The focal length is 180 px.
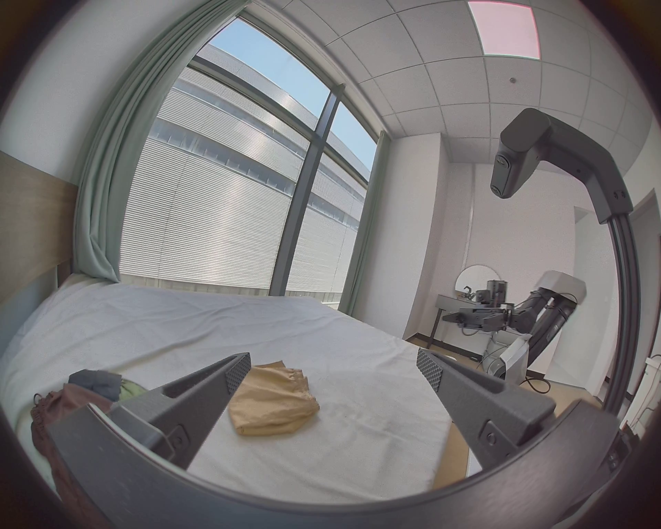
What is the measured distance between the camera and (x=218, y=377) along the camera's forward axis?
0.061 m

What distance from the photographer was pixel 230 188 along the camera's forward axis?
1.197 m

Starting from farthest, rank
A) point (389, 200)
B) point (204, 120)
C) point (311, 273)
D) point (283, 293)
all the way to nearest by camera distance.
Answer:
point (389, 200)
point (311, 273)
point (283, 293)
point (204, 120)

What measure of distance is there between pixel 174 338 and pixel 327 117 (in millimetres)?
2264

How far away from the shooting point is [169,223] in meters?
0.900

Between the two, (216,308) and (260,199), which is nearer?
(216,308)

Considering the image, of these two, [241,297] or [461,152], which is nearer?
[241,297]

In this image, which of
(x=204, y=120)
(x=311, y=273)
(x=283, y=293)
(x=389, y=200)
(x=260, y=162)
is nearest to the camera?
(x=204, y=120)

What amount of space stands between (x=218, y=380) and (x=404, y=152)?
293.5cm

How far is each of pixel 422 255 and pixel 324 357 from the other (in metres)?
1.719

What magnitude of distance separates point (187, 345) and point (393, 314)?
79.45 inches

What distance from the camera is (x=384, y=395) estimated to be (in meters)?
0.541

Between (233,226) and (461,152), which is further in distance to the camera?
(461,152)

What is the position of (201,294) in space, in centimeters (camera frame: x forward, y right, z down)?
(101.7, -85.5, 19.5)

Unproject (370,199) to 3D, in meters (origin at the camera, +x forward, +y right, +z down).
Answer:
(2.231, 0.521, -0.859)

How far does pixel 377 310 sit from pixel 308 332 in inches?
54.71

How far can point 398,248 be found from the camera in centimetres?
211.0

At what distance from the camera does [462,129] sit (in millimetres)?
1673

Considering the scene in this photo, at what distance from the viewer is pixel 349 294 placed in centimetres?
223.4

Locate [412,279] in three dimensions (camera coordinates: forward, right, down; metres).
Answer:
(1.974, 0.965, 0.176)

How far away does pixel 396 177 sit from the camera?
87.65 inches

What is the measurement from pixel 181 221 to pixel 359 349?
4.521 feet

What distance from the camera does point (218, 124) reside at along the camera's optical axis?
976 mm
